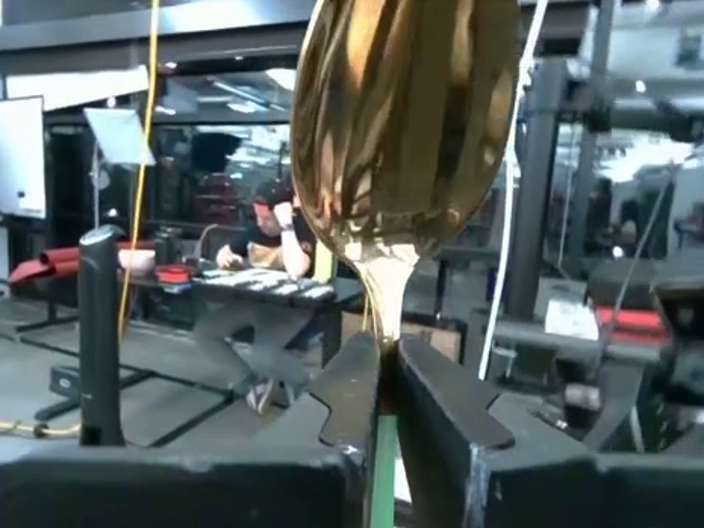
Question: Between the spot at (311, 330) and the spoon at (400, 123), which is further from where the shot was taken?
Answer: the spot at (311, 330)

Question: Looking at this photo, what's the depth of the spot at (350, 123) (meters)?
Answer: 0.101 m

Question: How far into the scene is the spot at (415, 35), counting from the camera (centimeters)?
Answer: 9.9 cm

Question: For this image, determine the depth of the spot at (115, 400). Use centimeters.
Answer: 195.3 cm

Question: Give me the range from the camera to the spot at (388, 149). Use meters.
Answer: 0.103 m

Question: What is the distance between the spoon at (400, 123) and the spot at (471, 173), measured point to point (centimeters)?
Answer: 2.0 cm

